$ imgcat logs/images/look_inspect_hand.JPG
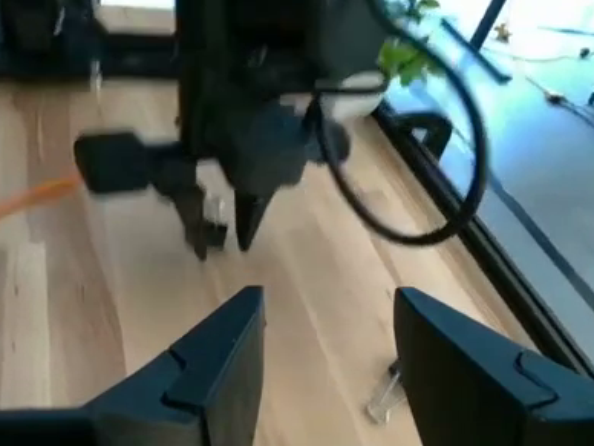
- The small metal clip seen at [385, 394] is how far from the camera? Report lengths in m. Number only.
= 0.349
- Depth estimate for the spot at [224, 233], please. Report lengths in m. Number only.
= 0.402
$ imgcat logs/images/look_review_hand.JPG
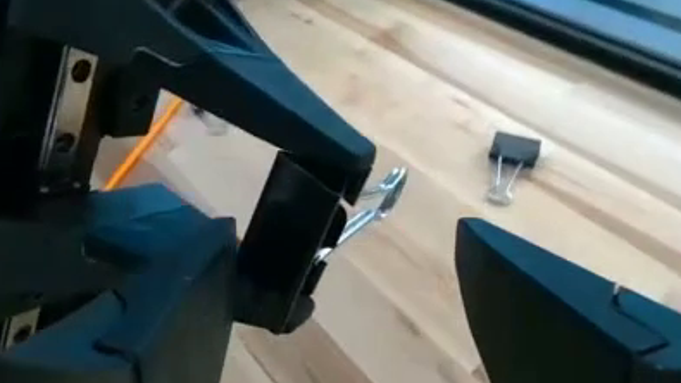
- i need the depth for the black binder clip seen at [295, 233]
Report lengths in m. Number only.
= 0.126
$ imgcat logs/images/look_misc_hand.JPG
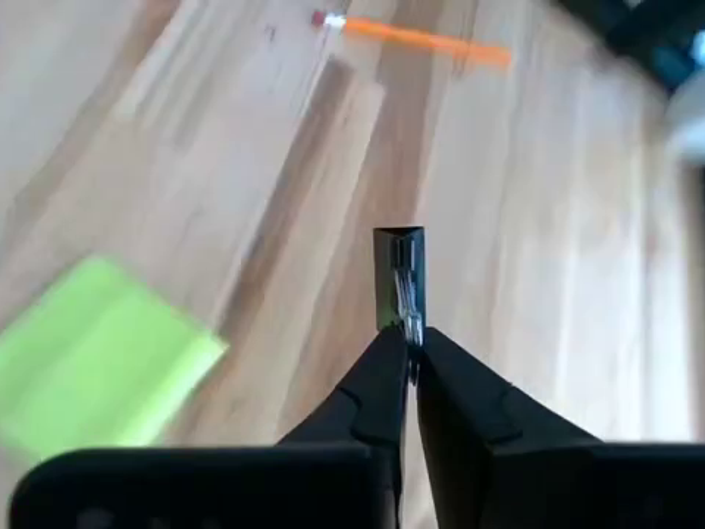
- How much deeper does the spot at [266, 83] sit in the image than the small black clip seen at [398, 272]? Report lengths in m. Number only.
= 0.182
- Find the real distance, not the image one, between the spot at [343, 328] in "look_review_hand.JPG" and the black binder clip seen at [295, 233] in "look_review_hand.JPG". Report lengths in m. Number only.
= 0.241
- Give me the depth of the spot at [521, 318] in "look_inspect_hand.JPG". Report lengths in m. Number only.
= 0.434
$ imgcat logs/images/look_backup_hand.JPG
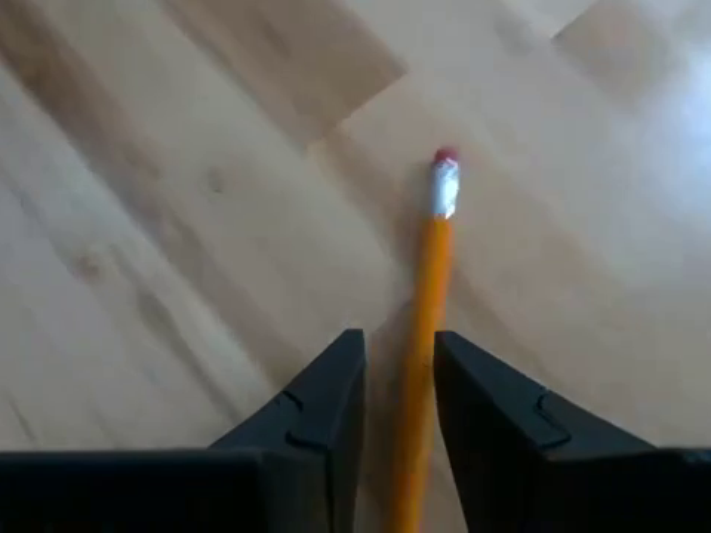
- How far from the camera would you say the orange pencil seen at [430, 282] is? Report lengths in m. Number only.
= 0.124
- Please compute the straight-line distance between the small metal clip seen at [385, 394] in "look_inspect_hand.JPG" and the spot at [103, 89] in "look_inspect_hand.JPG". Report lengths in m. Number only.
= 0.401
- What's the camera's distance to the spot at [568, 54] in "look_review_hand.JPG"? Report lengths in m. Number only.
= 0.497
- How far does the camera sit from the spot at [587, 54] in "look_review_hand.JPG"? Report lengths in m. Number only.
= 0.488
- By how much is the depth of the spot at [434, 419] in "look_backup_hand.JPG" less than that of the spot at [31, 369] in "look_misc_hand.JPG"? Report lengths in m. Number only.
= 0.076
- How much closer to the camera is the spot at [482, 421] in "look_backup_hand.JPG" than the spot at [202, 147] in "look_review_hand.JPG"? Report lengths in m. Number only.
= 0.402
